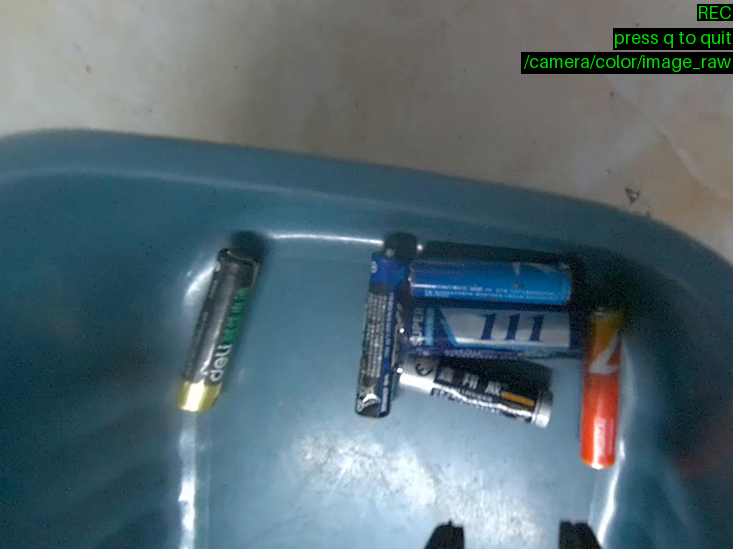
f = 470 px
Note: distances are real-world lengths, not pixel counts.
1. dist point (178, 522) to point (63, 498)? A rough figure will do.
4 centimeters or so.
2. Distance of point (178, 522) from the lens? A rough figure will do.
Maybe 16 centimeters.
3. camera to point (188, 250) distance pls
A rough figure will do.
It's about 14 centimeters away.
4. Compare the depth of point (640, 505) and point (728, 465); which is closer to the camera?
Point (728, 465) is nearer.
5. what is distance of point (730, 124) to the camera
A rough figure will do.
It's 11 centimeters away.
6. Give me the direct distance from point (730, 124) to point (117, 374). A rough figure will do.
approx 17 centimeters
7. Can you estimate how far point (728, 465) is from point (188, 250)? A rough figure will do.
My estimate is 14 centimeters.
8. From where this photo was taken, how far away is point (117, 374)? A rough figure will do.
I'd estimate 14 centimeters.
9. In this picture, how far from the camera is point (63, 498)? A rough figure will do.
I'd say 13 centimeters.
